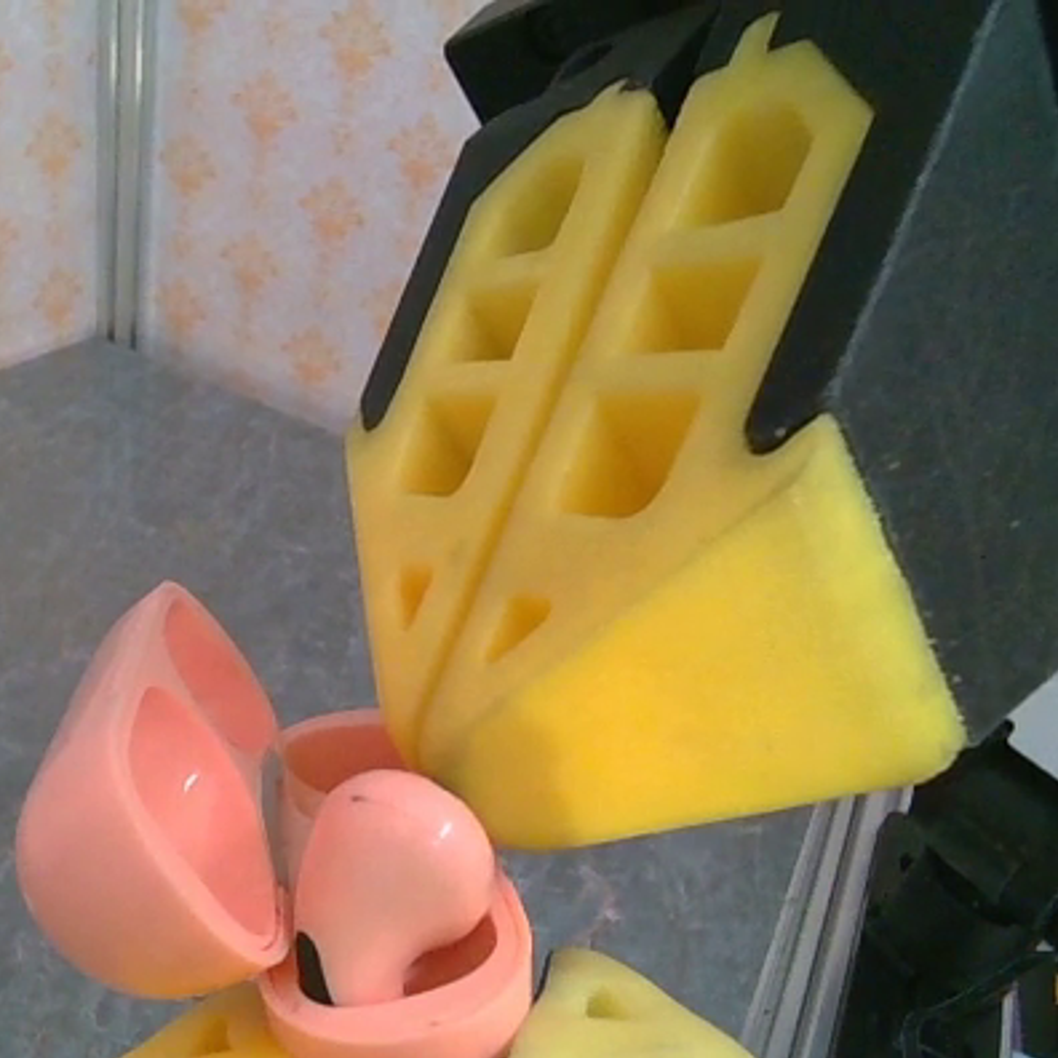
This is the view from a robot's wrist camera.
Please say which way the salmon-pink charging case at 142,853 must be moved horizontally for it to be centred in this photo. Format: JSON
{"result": "right"}
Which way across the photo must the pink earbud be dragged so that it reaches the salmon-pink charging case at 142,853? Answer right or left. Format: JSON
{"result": "left"}
